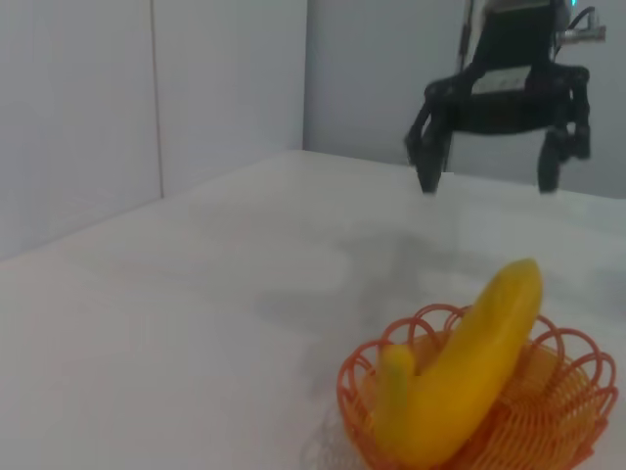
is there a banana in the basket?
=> Yes, there is.
Ranking point column 621, row 419 and point column 617, row 120 by distance from the camera, which comes out farther?
=> point column 617, row 120
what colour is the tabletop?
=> White or light grey
What distance is point column 350, row 158 from the camera at?
=> roughly 37.4 inches
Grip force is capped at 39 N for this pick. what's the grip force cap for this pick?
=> The grip force cap is 39 N.
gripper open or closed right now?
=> The gripper is open.
Is the basket at column 548, row 431 or is point column 48, row 26 the farther one from the camera?
=> point column 48, row 26
